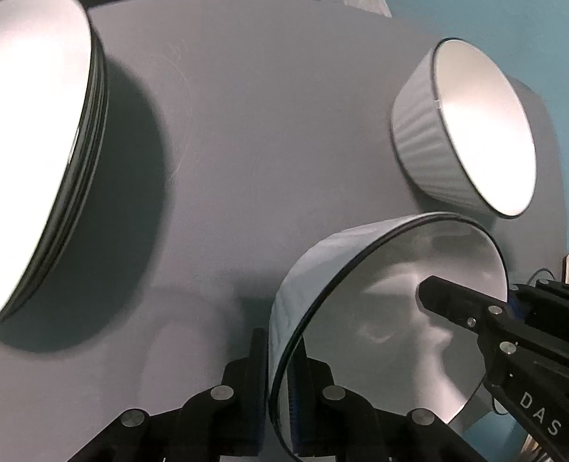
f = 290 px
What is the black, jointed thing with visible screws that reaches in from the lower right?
It is part of the robot's or hand-held gripper.
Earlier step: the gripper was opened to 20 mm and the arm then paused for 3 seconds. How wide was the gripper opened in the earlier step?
The gripper was opened to 20 mm.
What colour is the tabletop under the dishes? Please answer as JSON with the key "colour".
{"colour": "grey"}
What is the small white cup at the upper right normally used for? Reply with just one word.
Drinking
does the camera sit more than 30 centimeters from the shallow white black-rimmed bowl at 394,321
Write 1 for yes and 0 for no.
0
